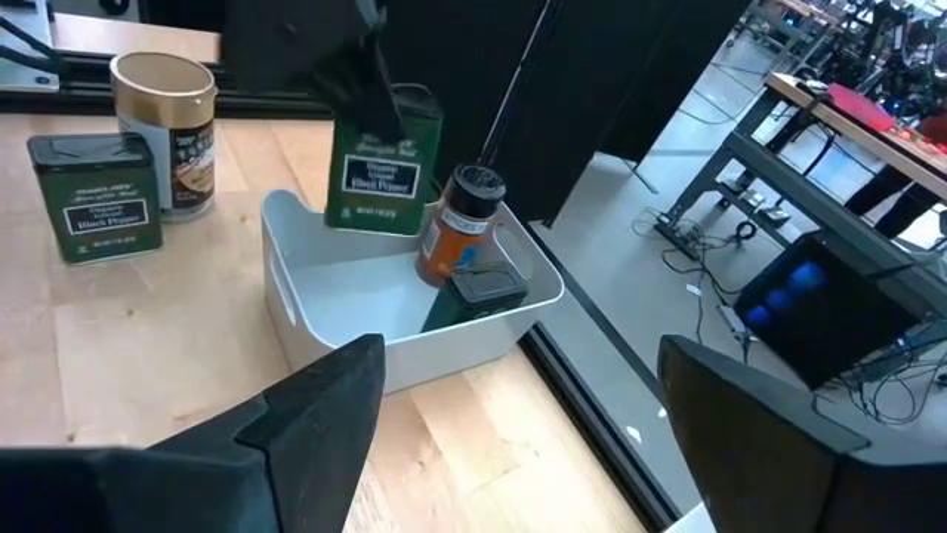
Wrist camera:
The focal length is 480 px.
(1) When laying out callouts, which side of the tan-topped jar, left or right, is farther from the gripper?
Solution: left
(2) Does the tan-topped jar lie within pixel columns width / 2 to width?
Solution: no
(3) Would someone who claims the matching green tin at <98, 193> lies left of the image centre be mistaken?
Solution: no
(4) For the longest reach from an image edge to the matching green tin at <98, 193>, should the arm enter from the left or right edge?
Solution: right
